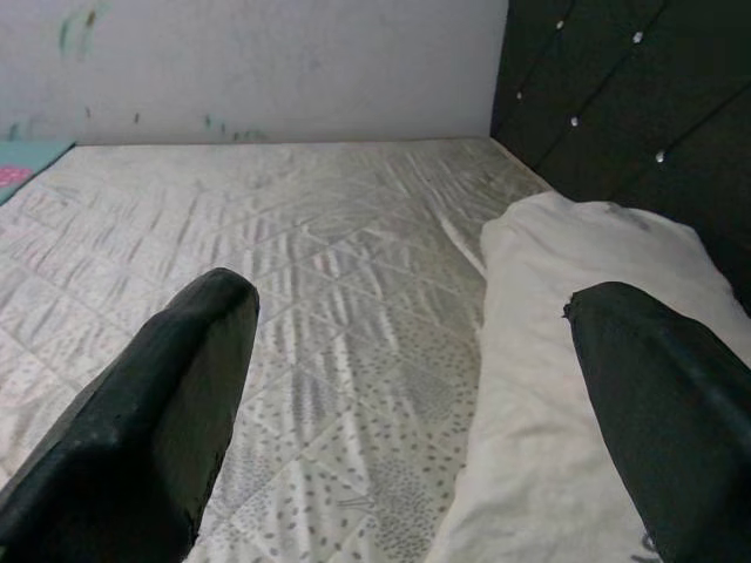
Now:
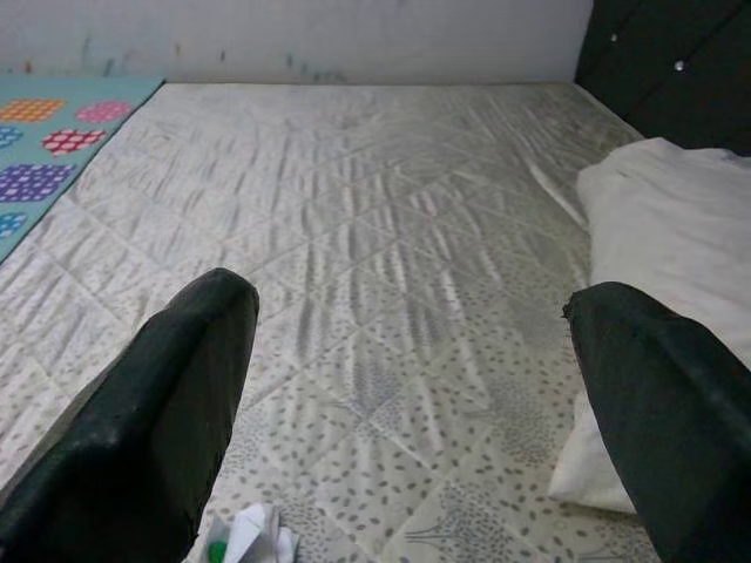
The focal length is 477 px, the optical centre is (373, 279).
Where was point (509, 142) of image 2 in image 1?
[422, 196]
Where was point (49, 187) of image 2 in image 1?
out of view
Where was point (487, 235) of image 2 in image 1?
[388, 294]
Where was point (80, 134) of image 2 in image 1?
out of view
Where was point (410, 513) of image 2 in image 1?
out of view
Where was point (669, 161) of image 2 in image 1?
[558, 215]
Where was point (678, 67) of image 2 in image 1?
[573, 123]
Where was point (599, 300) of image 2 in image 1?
on the gripper
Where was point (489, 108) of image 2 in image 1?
[406, 163]
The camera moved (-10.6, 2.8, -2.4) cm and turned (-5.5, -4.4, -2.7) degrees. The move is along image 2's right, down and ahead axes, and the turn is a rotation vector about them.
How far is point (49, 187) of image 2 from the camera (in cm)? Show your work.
Same point in image 1: out of view, so can't triangulate
Depth: about 88.7 cm
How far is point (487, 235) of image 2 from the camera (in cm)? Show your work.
Same point in image 1: (388, 294)
Lens distortion: small
Without the rotation = (388, 294) rotated by (5.5, 4.4, 2.7) degrees = (425, 250)
Parallax in x = 425 - 487 = -62 px
Pixels from centre = 425 - 373 = 52 px
Depth = (focal length * move right - pixels from centre * move ahead) / parallax = (477 * (-10.6) - 52 * (-2.4)) / (-62) = (-5056.2 - (-124.8)) / (-62) = -4931.4 / (-62) = 79.5 cm
